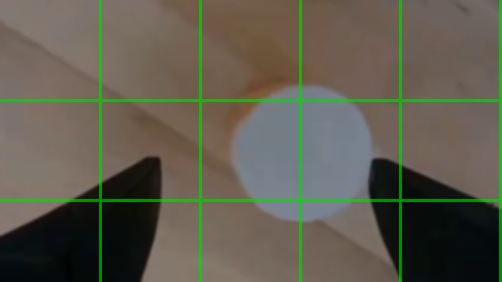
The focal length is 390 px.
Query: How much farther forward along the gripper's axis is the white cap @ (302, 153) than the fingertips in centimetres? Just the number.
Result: 2.1
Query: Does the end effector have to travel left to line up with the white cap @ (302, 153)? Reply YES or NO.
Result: NO
